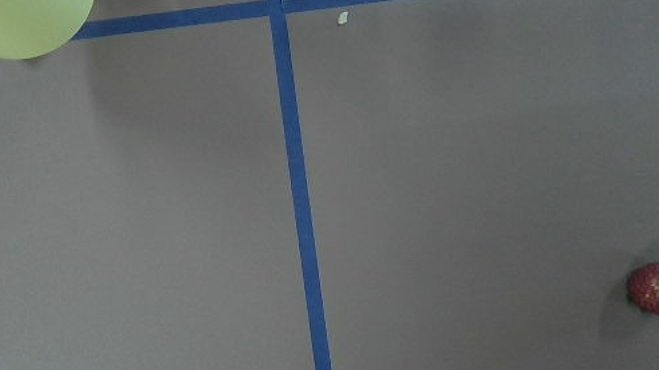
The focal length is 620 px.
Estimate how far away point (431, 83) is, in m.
0.379
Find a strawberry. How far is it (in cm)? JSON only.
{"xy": [656, 289], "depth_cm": 36.0}
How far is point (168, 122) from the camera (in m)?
0.375
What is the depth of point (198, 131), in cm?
37.6
